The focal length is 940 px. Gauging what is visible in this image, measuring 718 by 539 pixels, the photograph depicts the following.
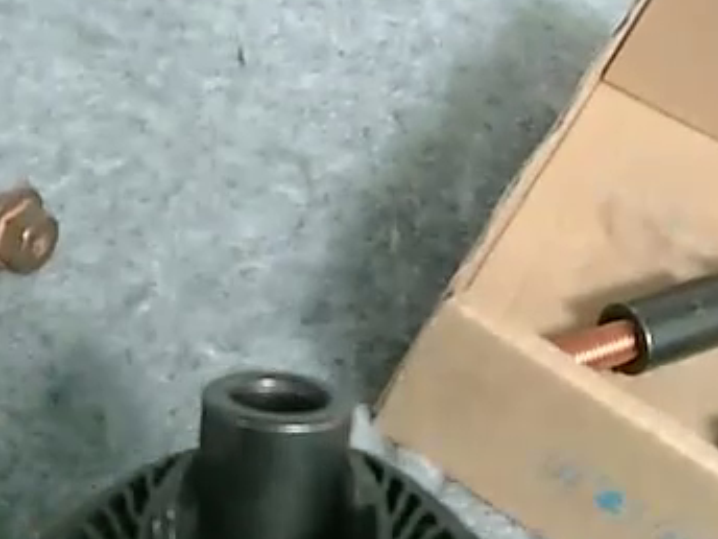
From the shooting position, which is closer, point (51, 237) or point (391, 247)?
point (51, 237)

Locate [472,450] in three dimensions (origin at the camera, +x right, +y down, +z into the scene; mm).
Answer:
(22, 36, 186)

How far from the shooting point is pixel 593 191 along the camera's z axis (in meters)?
0.259

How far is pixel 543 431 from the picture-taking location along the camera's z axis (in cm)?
17.0

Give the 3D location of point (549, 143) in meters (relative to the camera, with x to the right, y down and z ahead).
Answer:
(0.040, -0.027, 0.202)

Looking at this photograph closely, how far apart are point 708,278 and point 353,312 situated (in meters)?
0.087

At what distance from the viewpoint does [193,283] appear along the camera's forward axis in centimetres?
21.0

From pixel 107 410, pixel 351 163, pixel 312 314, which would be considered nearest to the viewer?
pixel 107 410

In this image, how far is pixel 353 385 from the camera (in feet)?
0.673

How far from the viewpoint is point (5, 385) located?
186mm

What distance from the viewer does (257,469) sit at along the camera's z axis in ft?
0.357

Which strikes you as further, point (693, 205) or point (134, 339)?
point (693, 205)

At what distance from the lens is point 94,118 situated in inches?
9.10

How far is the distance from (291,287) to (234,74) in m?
0.069

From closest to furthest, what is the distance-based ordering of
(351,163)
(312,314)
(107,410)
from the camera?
(107,410), (312,314), (351,163)

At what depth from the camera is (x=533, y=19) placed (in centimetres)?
29.6

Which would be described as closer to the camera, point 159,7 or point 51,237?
point 51,237

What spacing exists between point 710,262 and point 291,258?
0.113m

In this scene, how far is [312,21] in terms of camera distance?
10.68 inches

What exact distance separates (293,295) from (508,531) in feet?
0.229

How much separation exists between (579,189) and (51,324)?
5.62 inches

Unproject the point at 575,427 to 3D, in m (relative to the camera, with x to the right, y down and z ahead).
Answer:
(0.037, 0.027, 0.165)

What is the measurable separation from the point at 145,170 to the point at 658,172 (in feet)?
0.466
